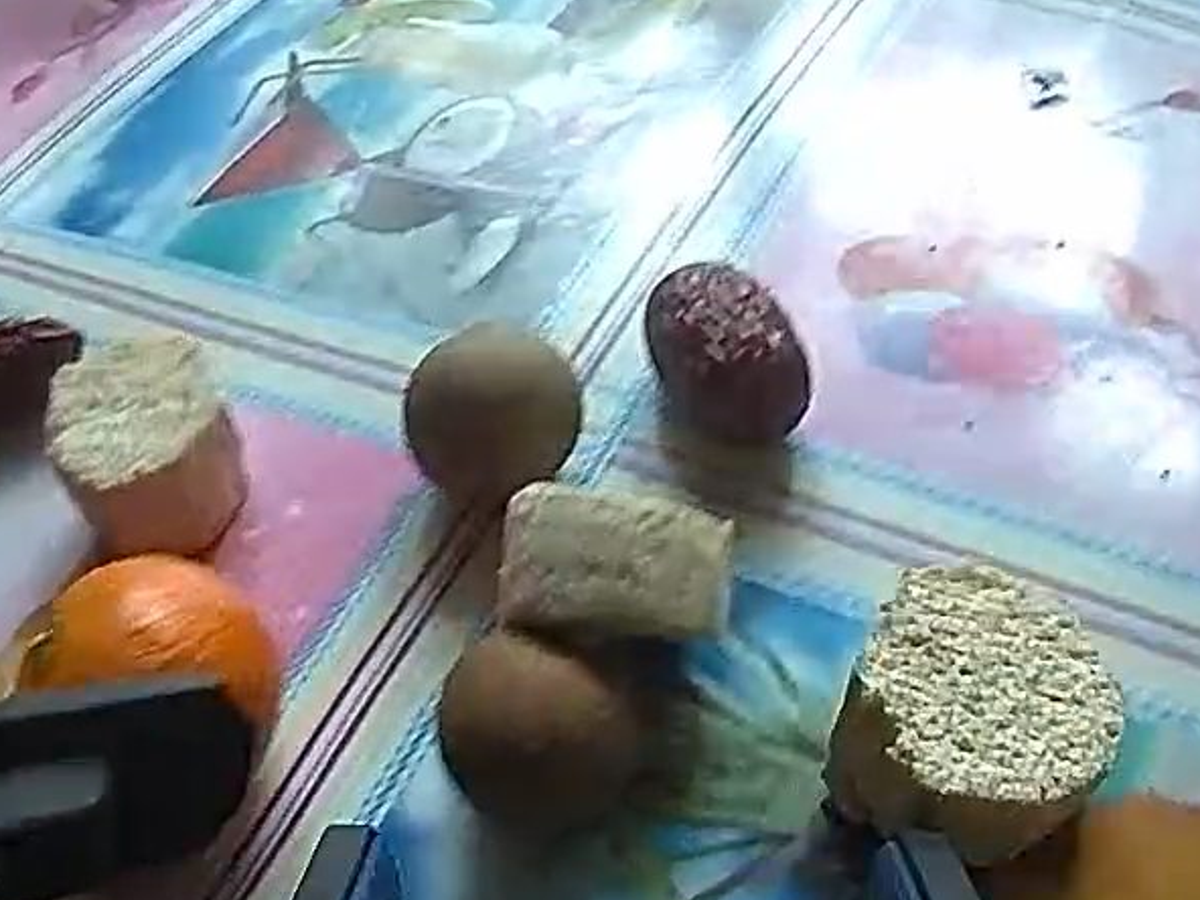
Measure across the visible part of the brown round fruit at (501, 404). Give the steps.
Real size: about 2.3 cm
Edges: (414, 454), (569, 367)
Apparent size = sqrt((569 - 414)^2 + (454 - 367)^2) = 178 px
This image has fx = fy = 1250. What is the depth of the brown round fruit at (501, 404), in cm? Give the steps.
Distance from the camera = focal length * real size / apparent size = 1250 * 2.3 / 178 = 16.2 cm
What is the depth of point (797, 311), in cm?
17.9
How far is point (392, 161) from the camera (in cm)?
21.6
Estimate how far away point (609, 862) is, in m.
0.135
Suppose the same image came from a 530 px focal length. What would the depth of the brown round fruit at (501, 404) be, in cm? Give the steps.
Distance from the camera = focal length * real size / apparent size = 530 * 2.3 / 178 = 6.8 cm
